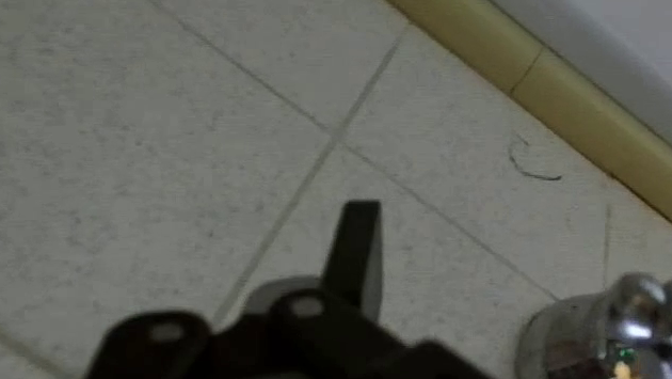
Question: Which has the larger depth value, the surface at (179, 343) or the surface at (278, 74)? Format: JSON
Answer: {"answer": "surface at (278, 74)"}

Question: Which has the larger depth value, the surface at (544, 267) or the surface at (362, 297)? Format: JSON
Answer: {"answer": "surface at (544, 267)"}

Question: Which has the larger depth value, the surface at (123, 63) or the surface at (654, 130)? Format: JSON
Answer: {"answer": "surface at (654, 130)"}

